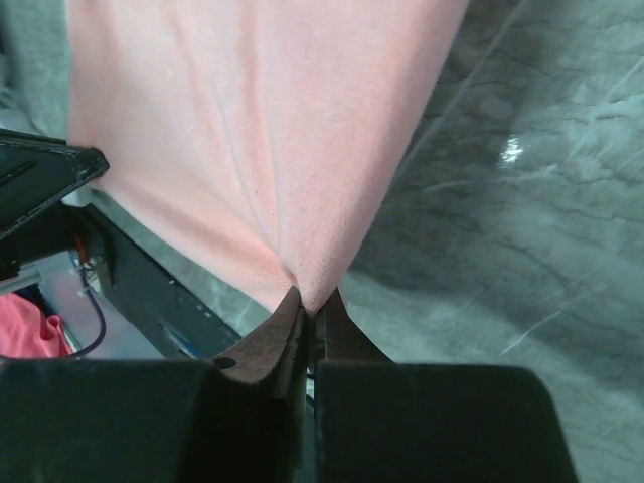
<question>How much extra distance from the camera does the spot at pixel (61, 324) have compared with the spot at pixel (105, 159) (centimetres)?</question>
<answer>About 49.4 cm</answer>
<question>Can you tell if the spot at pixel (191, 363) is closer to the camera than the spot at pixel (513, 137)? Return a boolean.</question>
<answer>True</answer>
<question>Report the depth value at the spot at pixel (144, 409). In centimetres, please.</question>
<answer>About 3.1 cm</answer>
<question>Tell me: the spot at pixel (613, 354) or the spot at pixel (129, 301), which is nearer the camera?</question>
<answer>The spot at pixel (613, 354)</answer>
